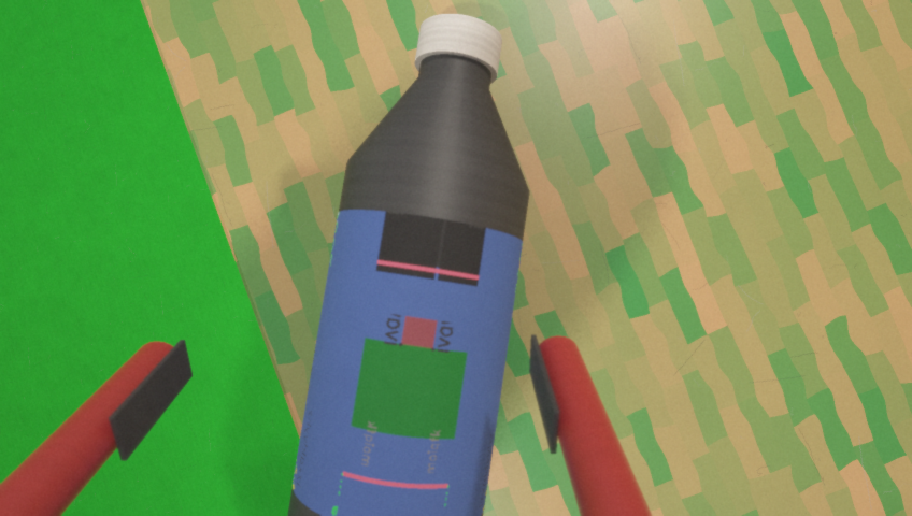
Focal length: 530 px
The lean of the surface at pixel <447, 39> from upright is 79°.
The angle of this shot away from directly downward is 4°.
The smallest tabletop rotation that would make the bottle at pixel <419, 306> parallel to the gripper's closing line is 81°.
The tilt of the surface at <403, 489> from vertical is 79°.
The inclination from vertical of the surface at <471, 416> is 44°.
